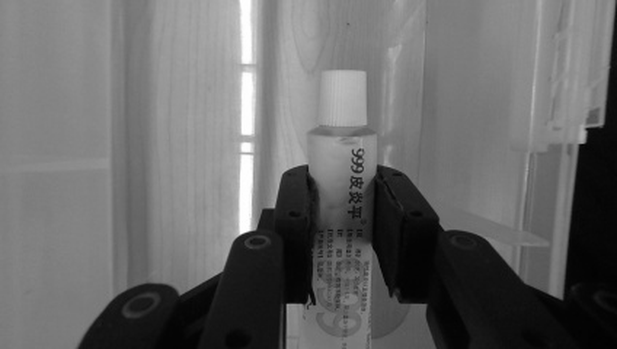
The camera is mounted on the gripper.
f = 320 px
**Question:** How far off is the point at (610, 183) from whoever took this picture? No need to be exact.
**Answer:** 194 mm

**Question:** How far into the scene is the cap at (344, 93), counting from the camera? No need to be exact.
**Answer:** 89 mm

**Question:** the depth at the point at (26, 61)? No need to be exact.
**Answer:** 184 mm

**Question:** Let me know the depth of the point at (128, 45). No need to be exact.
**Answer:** 183 mm

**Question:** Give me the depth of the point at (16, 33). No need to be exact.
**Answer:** 182 mm

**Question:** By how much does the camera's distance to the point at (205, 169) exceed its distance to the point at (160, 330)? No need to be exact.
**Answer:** 139 mm

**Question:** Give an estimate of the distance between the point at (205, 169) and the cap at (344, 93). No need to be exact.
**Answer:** 125 mm

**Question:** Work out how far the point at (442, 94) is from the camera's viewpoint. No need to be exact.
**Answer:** 189 mm

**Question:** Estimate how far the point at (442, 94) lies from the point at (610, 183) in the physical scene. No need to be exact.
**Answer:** 119 mm

